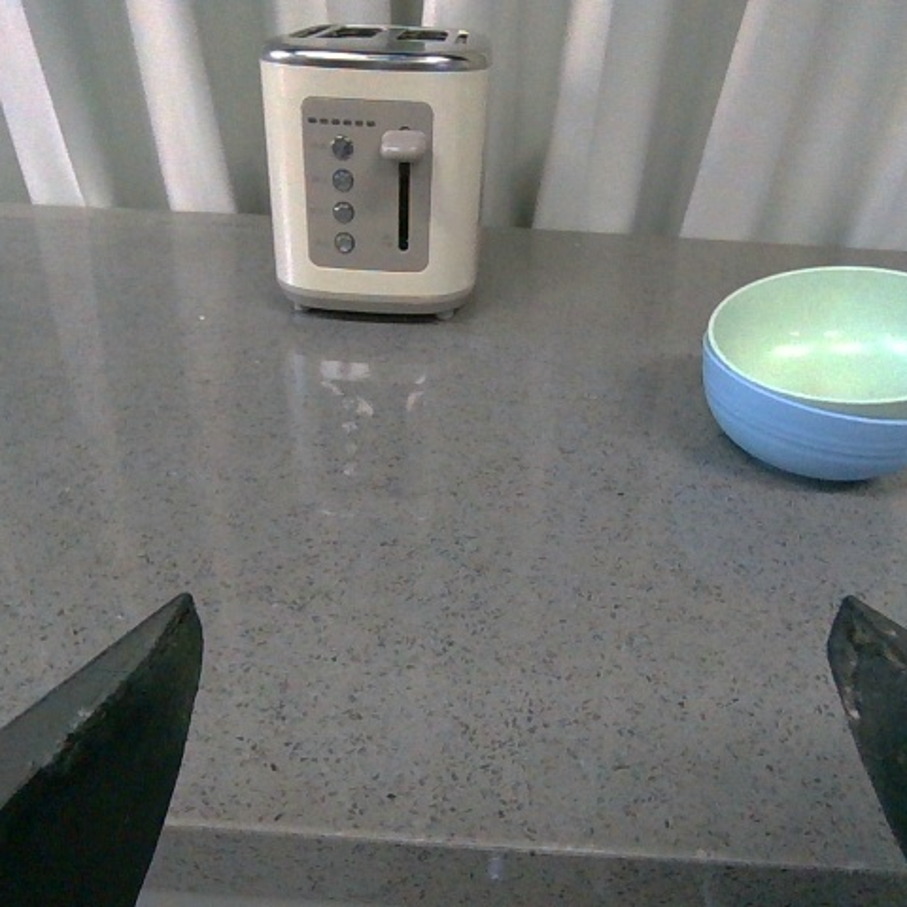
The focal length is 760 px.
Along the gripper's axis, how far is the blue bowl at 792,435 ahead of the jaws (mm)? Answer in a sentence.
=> In the gripper's forward direction, the gap from the tips to the blue bowl at 792,435 measures 252 mm.
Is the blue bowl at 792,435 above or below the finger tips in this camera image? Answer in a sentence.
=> The blue bowl at 792,435 appears above the finger tips in the camera image.
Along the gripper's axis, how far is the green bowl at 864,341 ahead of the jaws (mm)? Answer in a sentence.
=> In the gripper's forward direction, the gap from the tips to the green bowl at 864,341 measures 336 mm.
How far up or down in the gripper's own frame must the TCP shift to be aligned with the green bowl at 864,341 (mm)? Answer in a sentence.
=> In gripper coordinates, the vertical correction needed to align with the green bowl at 864,341 is 86 mm down.
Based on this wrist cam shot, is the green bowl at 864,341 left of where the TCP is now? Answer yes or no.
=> no
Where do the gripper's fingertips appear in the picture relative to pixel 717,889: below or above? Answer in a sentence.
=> In the picture, the gripper's fingertips are above pixel 717,889.
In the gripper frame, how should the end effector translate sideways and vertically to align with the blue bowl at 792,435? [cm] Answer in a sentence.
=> The in-plane displacement from the gripper axis to the blue bowl at 792,435 amounts to 16.7 cm right and 10.4 cm down.
